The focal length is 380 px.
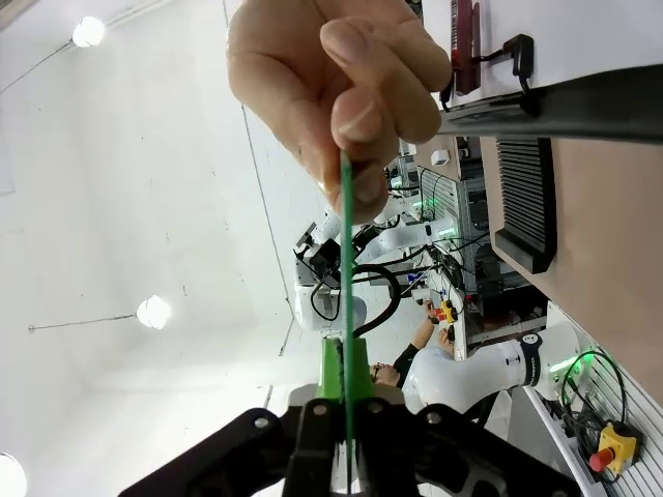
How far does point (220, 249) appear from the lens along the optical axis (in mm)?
4919

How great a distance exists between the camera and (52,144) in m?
4.016

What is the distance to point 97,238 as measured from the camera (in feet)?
15.756

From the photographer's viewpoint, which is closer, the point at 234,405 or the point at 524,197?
the point at 524,197

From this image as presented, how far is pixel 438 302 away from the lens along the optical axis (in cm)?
243.0

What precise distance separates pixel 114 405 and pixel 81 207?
111.27 inches

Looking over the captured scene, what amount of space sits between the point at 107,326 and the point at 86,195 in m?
1.998

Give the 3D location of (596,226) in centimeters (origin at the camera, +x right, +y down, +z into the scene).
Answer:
(35.6, -4.1, 41.4)

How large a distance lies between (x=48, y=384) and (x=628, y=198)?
17.584 ft

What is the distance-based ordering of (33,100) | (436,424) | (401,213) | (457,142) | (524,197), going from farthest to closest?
(33,100) > (401,213) > (457,142) > (524,197) > (436,424)

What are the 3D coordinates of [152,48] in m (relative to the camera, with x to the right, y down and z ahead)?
(-2.324, -2.695, 3.885)

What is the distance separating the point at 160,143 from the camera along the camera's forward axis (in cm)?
435.8

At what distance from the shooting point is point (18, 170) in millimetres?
3447

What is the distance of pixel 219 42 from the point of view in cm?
389.5

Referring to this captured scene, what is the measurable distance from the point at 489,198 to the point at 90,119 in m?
5.307

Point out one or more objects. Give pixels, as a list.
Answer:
- PCB (345, 269)

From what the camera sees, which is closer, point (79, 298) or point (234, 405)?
point (234, 405)

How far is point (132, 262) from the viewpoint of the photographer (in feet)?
16.341
